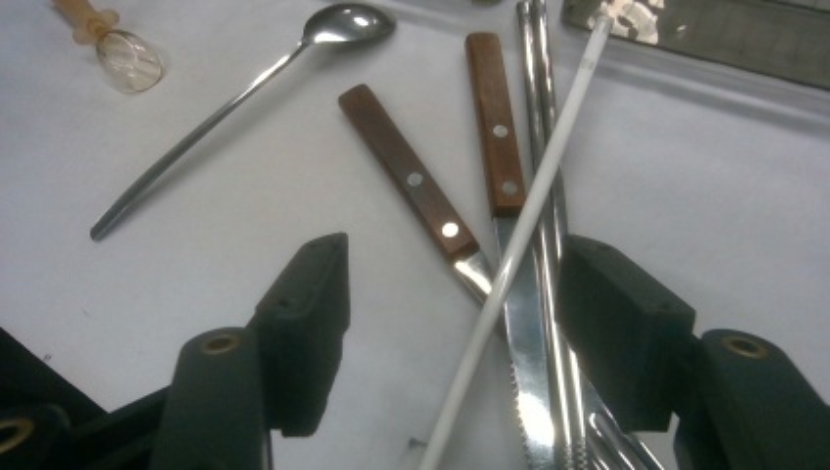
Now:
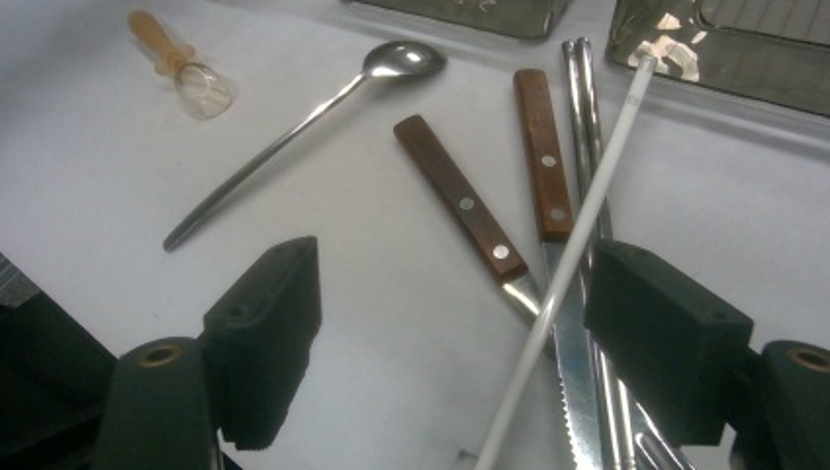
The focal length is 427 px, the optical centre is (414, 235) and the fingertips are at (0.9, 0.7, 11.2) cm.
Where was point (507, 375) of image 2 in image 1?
[458, 357]
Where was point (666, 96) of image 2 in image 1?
[623, 60]
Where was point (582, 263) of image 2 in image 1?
[535, 238]
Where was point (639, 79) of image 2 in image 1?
[594, 41]
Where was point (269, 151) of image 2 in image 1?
[205, 126]
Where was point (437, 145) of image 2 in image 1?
[384, 117]
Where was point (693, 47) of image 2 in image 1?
[651, 7]
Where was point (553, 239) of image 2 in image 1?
[504, 214]
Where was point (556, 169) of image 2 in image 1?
[509, 140]
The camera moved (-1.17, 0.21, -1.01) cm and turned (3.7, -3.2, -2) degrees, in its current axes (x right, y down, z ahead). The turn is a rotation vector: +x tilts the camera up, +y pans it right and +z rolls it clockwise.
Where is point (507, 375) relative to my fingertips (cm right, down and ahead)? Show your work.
Same point in image 1: (458, 357)
Lens distortion: small
Without the rotation = (458, 357) rotated by (-3.7, 3.2, 2) degrees = (479, 390)
Shift in x = 479 − 507 = -28 px
Pixels from centre = 479 − 414 = 65 px
Depth = (focal length × move right − pixels from centre × move ahead) ÷ shift = (427 × (-1.17) − 65 × (-1.01)) ÷ (-28) = (-499.59 − (-65.65)) ÷ (-28) = -433.94 ÷ (-28) = 15.5 cm
Right of the camera = (x − centre x) × depth ÷ focal length = (507 − 414) × 15.5 ÷ 427 = 3.4 cm
Down from the camera = (y − centre y) × depth ÷ focal length = (375 − 235) × 15.5 ÷ 427 = 5.1 cm
From the fingertips = (right, down, depth) − fingertips = (3.4, 5.1, 15.5) − (0.9, 0.7, 11.2) = (2.5, 4.4, 4.3) cm
Between the fingers? no
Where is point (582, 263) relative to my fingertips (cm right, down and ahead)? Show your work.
Same point in image 1: (535, 238)
Lens distortion: small
Without the rotation = (535, 238) rotated by (-3.7, 3.2, 2) degrees = (561, 271)
Shift in x = 561 − 582 = -21 px
Pixels from centre = 561 − 414 = 147 px
Depth = (focal length × move right − pixels from centre × move ahead) ÷ shift = (427 × (-1.17) − 147 × (-1.01)) ÷ (-21) = (-499.59 − (-148.47)) ÷ (-21) = -351.12 ÷ (-21) = 16.7 cm
Right of the camera = (x − centre x) × depth ÷ focal length = (582 − 414) × 16.7 ÷ 427 = 6.6 cm
Down from the camera = (y − centre y) × depth ÷ focal length = (263 − 235) × 16.7 ÷ 427 = 1.1 cm
From the fingertips = (right, down, depth) − fingertips = (6.6, 1.1, 16.7) − (0.9, 0.7, 11.2) = (5.7, 0.4, 5.5) cm
Between the fingers? no
